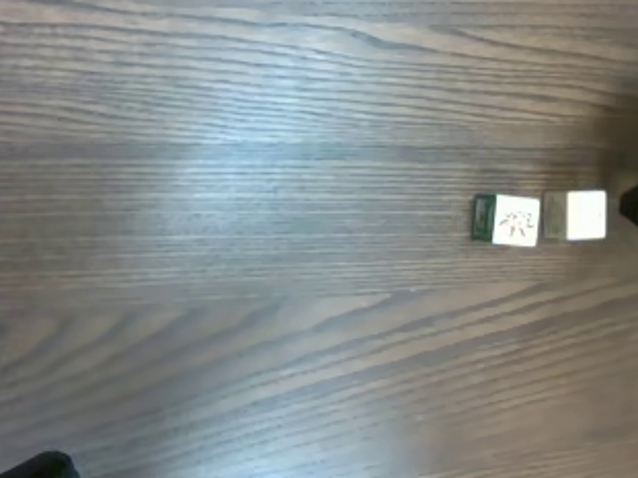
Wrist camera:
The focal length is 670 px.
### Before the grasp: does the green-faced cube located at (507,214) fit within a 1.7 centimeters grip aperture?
no

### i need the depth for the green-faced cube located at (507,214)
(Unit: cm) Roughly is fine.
40 centimeters

